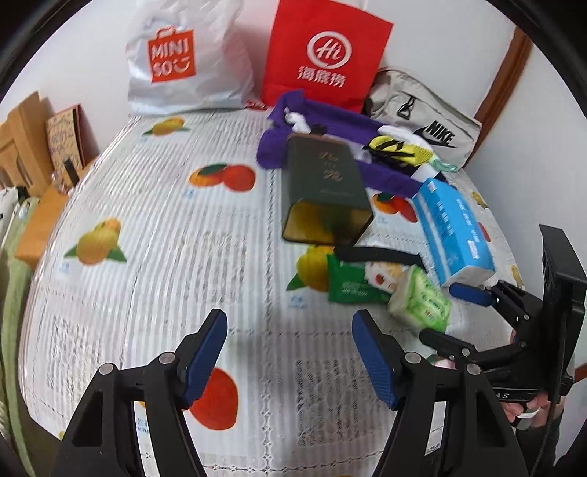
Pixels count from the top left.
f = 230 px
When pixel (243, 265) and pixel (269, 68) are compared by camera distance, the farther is pixel (269, 68).
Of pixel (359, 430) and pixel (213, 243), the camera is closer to pixel (359, 430).
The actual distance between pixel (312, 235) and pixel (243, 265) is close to 7 centimetres.
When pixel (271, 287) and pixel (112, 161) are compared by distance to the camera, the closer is pixel (271, 287).
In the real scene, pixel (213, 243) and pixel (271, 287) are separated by 7 centimetres, point to point.
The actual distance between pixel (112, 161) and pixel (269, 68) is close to 33 centimetres.
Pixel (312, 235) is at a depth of 22 centimetres.
